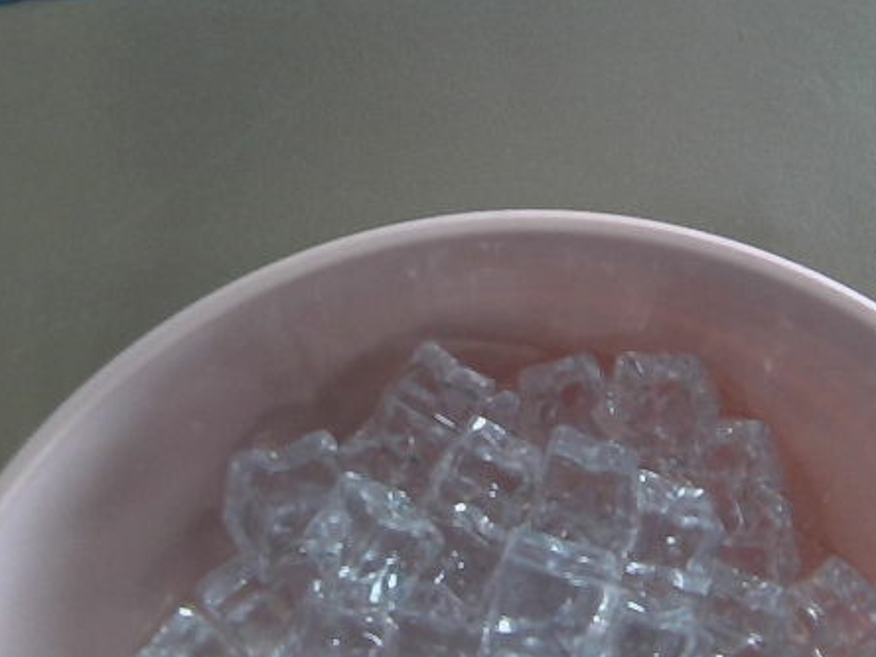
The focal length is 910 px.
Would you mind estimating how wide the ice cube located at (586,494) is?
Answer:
0.8 inches.
